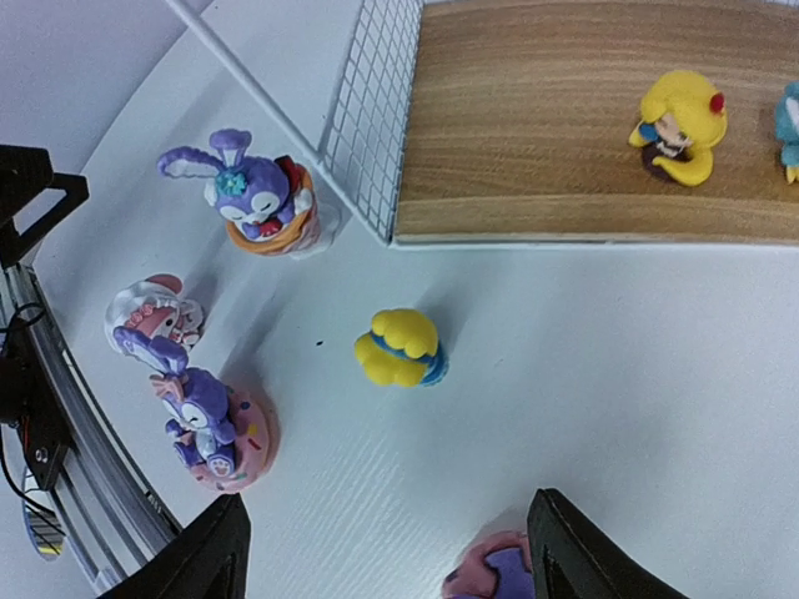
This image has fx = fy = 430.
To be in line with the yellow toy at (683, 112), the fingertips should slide 0.112 meters to the right.
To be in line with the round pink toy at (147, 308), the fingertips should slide 0.132 meters to the left.
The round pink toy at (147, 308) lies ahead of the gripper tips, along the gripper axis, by 0.129 meters.
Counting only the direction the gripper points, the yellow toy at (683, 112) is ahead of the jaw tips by 0.081 meters.
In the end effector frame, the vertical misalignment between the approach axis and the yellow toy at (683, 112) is 0.096 meters up.
